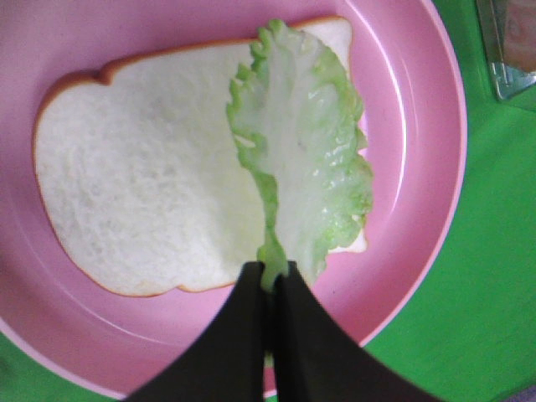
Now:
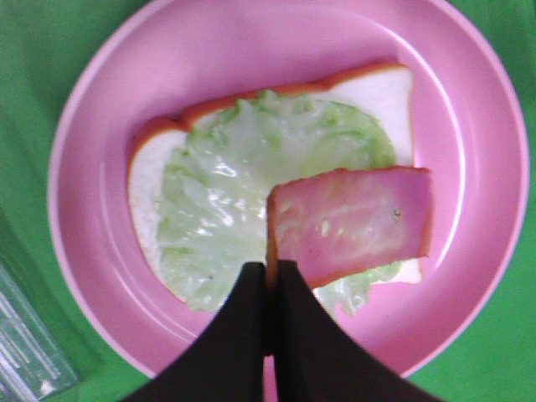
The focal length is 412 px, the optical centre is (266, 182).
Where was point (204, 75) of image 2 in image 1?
[125, 24]
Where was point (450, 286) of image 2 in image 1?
[394, 255]
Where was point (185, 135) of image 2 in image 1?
[103, 88]
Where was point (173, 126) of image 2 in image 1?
[89, 78]
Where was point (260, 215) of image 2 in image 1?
[194, 182]
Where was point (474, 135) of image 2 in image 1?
[413, 96]
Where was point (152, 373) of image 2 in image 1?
[74, 371]
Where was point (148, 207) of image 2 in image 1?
[60, 175]
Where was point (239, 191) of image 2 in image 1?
[169, 154]
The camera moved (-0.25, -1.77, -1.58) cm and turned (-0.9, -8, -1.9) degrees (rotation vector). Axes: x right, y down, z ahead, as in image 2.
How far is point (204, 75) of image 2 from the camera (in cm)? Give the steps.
Same point in image 1: (125, 24)
Lens distortion: small
Corrected for the turn = (125, 24) rotated by (0.9, 8, 1.9) degrees = (191, 19)
Shift in y = 19 - 75 = -56 px
Pixels from centre = 19 - 182 = -163 px
Depth = (focal length * move down - pixels from centre * move ahead) / shift = (412 * (-1.77) - (-163) * (-1.58)) / (-56) = (-729.24 - 257.54) / (-56) = -986.78 / (-56) = 17.6 cm
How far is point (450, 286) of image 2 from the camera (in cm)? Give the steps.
Same point in image 1: (394, 255)
Lens distortion: small
Corrected for the turn = (394, 255) rotated by (0.9, 8, 1.9) degrees = (457, 258)
Shift in y = 258 - 286 = -28 px
Pixels from centre = 258 - 182 = 76 px
Depth = (focal length * move down - pixels from centre * move ahead) / shift = (412 * (-1.77) - 76 * (-1.58)) / (-28) = (-729.24 - (-120.08)) / (-28) = -609.16 / (-28) = 21.8 cm
